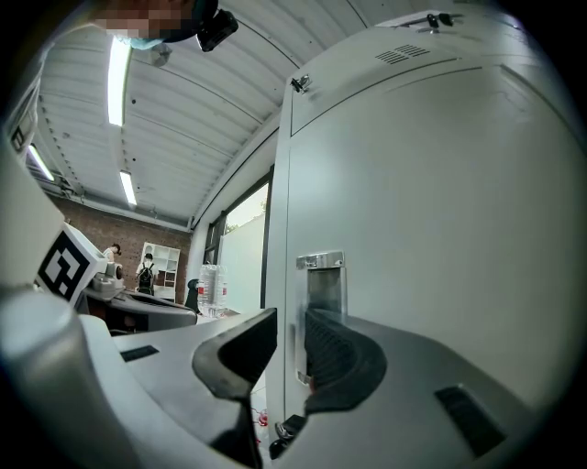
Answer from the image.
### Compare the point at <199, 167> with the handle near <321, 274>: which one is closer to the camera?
The handle near <321, 274>

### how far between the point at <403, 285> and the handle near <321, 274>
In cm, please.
5.8 cm

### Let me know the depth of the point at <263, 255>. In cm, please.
127.6 cm

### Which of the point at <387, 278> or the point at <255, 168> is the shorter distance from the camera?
The point at <387, 278>

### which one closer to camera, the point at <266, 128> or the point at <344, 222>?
The point at <344, 222>

